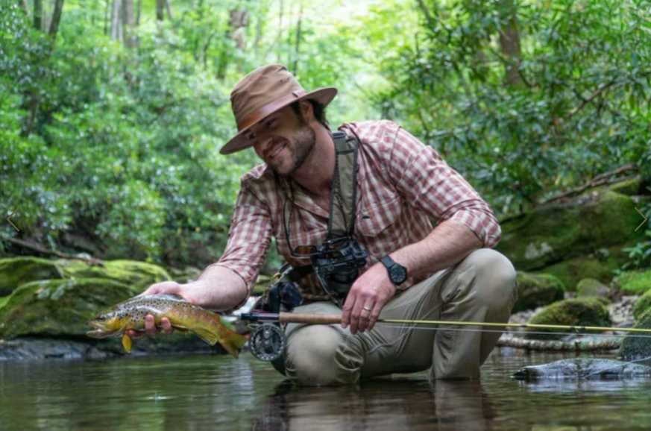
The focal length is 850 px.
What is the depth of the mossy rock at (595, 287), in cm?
928.9
